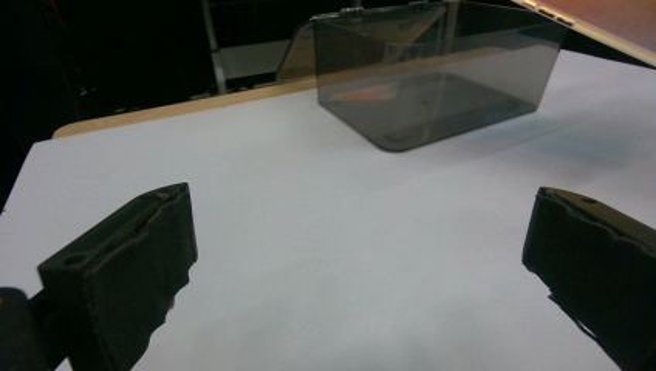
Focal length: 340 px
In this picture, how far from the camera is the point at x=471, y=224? Roughly 23.8 cm.
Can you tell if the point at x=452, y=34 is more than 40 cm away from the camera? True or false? true
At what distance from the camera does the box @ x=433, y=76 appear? 28.8 cm.
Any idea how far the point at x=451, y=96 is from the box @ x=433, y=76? About 3.4 cm, straight-line.
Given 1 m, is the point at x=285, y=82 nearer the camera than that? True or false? true
